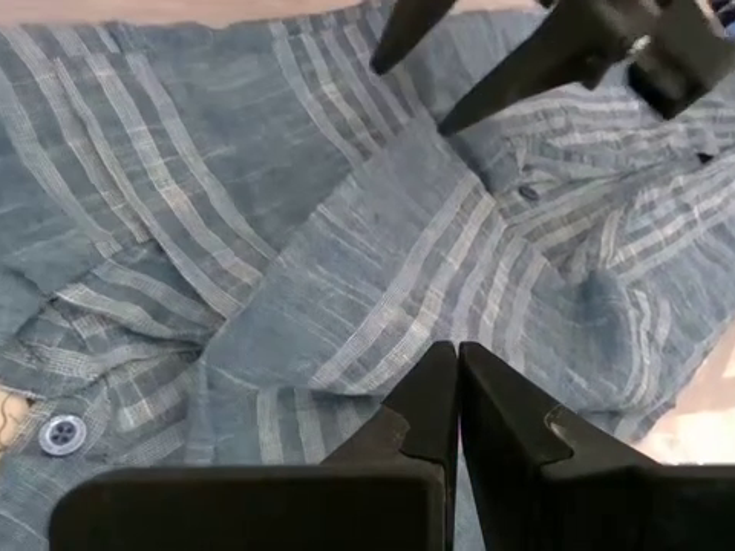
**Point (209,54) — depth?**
238 millimeters, roughly.

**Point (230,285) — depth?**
201 millimeters, roughly.

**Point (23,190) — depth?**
184 millimeters, roughly.

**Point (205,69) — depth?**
235 millimeters, roughly.

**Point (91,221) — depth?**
192 millimeters, roughly.

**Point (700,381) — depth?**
353 millimeters, roughly.

